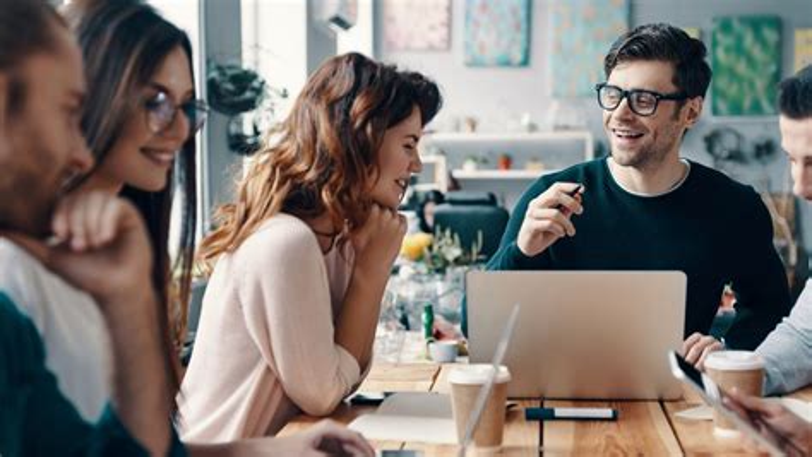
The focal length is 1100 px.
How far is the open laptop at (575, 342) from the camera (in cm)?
173.3
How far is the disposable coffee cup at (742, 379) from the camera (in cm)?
156.7
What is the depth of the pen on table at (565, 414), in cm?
167.5
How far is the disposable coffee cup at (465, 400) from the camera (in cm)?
149.0
